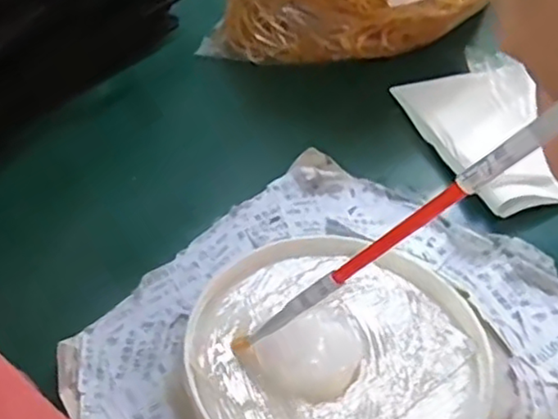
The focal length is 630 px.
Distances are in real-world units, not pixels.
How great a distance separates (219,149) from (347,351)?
0.611 ft

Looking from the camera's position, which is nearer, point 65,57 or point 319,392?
point 319,392

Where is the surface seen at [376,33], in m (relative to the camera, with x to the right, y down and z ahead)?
(0.057, -0.106, 0.410)

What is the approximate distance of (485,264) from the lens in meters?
0.315

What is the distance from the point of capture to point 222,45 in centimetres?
43.5

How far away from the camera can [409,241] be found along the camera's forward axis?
1.070 feet

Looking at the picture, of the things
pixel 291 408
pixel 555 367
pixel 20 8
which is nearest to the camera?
pixel 291 408

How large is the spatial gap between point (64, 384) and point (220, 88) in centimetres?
23.8

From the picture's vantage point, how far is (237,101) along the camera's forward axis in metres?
0.428

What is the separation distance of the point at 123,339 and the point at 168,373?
1.09 inches

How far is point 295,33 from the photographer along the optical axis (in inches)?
16.41

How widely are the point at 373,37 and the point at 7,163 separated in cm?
23.4

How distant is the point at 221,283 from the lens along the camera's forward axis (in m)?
0.281

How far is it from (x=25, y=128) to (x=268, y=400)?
9.06 inches

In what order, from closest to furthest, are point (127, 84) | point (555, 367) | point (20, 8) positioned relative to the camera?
point (555, 367) < point (20, 8) < point (127, 84)

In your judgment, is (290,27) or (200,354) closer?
(200,354)

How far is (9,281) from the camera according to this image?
30.4 cm

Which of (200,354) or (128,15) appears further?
(128,15)

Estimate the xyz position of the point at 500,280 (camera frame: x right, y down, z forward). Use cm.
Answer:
(9.9, 3.3, 30.8)

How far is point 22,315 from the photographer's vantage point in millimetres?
295

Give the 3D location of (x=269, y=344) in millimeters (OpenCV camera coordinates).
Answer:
(-4, 55, 259)

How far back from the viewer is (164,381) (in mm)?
263

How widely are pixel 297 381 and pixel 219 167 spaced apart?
7.17 inches
